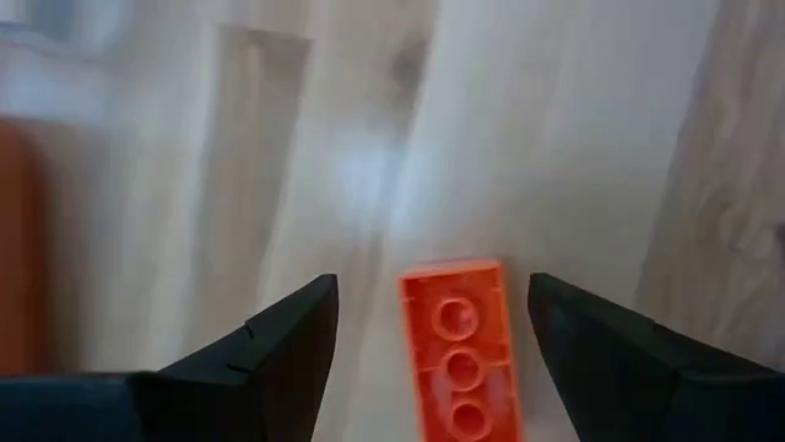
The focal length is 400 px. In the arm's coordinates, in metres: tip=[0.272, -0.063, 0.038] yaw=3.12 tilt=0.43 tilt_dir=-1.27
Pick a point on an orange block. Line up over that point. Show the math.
Orange block: pixel (460, 348)
Going straight down, the gripper lands at: (435, 288)
Gap right in the image ~ 0.007 m
Gap up in the image ~ -0.019 m
Image right, in the arm's axes = (cos(yaw), sin(yaw)) = (cos(3.12), sin(3.12)) = (-1.000, 0.022)
Image up, in the arm's axes = (-sin(yaw), cos(yaw)) = (-0.022, -1.000)
Move = gap right * image right + gap up * image up = 0.007 * (-1.000, 0.022) + (-0.019) * (-0.022, -1.000) = (-0.007, 0.019) m
Target = tip + move = (0.272, -0.063) + (-0.007, 0.019) = (0.265, -0.044) m
Distance to move = sqrt((-0.007)**2 + 0.019**2) = 0.02025 m
Lined up already (within 0.02 m)? 0.02025 >= 0.02, so no
